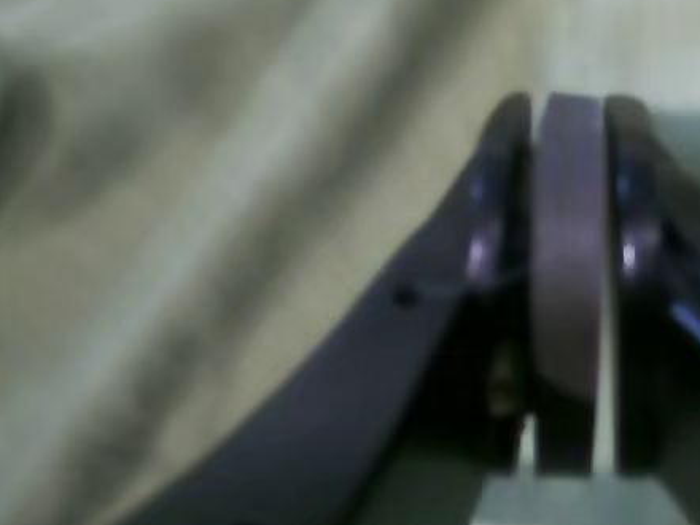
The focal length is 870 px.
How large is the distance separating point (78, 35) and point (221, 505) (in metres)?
0.153

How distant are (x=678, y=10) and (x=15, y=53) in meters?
0.140

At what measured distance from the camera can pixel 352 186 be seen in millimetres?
179

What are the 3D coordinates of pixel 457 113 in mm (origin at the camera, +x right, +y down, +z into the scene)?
(20, -28, 164)

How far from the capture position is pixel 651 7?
0.138m

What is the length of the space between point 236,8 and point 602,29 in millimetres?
74

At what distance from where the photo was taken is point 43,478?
244 mm

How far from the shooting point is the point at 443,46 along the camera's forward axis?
6.35 inches

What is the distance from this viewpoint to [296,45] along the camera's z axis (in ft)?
0.577

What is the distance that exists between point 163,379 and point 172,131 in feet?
0.186

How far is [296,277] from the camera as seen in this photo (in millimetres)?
191

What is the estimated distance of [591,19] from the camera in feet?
0.475

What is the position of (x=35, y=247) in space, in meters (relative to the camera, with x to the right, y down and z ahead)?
(-0.070, -0.004, 0.229)

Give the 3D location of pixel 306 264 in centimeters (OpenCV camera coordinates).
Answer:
(-0.8, 0.0, 18.9)

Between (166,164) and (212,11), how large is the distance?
3.5 cm

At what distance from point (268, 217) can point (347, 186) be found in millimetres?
19

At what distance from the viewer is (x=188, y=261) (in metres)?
0.201

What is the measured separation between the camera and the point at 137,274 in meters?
0.211
